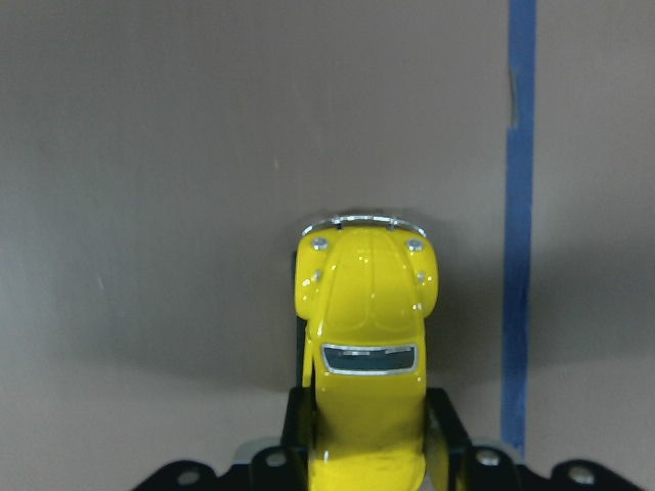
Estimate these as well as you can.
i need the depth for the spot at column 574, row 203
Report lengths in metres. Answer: Approx. 0.170 metres
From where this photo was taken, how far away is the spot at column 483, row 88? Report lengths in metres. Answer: Approx. 0.162 metres
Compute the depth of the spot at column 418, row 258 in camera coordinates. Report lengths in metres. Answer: Approx. 0.154 metres
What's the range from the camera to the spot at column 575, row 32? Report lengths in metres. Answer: Approx. 0.162 metres
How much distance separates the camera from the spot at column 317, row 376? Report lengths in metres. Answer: Approx. 0.145 metres
